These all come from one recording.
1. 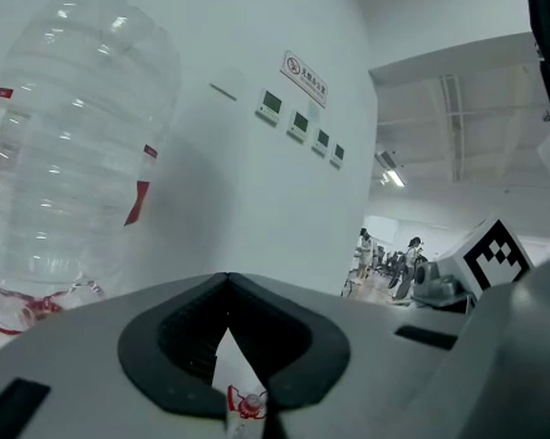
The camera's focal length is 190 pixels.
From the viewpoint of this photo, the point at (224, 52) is 36 cm away.
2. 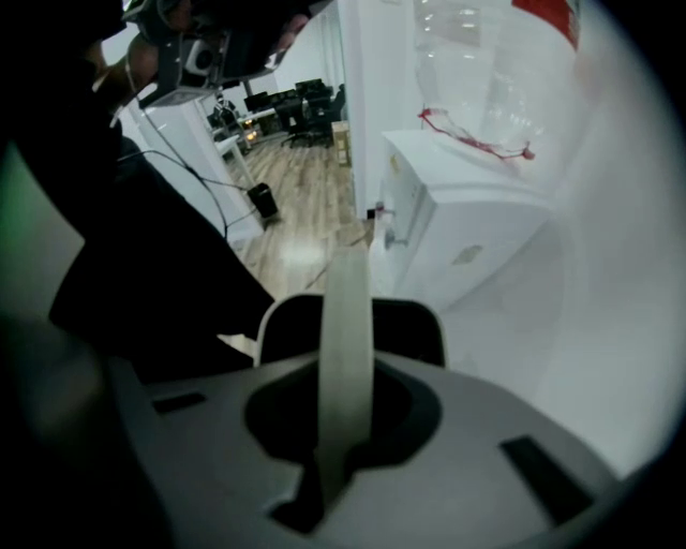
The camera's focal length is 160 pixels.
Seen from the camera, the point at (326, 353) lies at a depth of 8 cm.
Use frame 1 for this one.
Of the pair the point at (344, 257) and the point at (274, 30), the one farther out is the point at (344, 257).
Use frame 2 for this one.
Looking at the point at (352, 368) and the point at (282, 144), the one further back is the point at (282, 144).
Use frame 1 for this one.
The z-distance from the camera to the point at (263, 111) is 48 cm.
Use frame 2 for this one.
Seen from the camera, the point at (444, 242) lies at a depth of 22 cm.
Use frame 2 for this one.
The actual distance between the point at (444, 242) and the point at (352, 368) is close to 23 cm.
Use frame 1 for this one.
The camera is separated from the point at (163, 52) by 13 cm.
